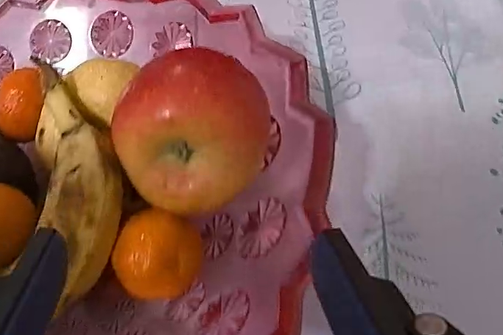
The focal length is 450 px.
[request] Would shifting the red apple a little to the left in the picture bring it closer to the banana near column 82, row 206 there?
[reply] Yes
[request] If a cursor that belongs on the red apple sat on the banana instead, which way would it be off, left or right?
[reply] Left
